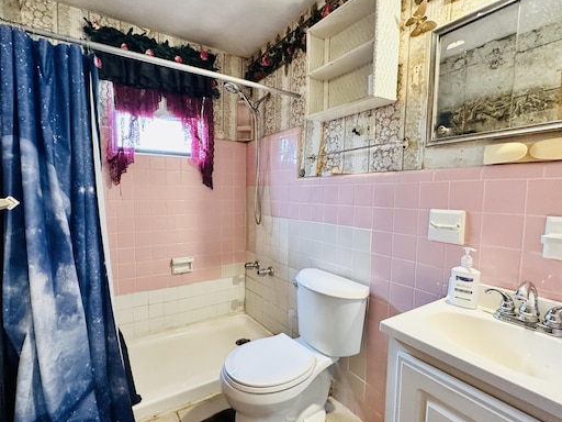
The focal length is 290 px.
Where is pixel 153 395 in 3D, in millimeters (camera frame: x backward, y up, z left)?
(-1531, -1024, 716)

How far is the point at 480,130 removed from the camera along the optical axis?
3.57 feet

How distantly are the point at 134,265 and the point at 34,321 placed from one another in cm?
92

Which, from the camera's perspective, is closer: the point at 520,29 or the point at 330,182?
the point at 520,29

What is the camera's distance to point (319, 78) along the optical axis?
5.48ft

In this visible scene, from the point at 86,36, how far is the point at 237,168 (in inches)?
51.4

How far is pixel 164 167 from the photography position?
6.73 ft

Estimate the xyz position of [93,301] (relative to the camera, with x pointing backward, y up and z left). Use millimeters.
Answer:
(-1252, -416, 861)

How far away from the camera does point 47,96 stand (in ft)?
3.75

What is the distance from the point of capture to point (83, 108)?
4.04 ft

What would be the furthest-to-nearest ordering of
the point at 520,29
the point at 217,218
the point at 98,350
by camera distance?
the point at 217,218
the point at 98,350
the point at 520,29

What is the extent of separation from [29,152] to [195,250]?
1.32 metres

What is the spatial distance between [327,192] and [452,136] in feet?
2.22

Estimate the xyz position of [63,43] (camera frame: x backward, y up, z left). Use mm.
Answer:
(-1231, 745, 974)

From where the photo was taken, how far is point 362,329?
145 centimetres

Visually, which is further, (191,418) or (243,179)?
(243,179)

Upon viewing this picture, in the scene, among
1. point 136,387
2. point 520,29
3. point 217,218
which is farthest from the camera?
point 217,218

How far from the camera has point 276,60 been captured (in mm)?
2062

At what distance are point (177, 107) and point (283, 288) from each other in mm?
1503

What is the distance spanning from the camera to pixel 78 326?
1.17 metres

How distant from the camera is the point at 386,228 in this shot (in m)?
1.38

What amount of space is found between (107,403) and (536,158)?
6.50 feet

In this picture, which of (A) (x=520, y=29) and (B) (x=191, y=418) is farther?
(B) (x=191, y=418)
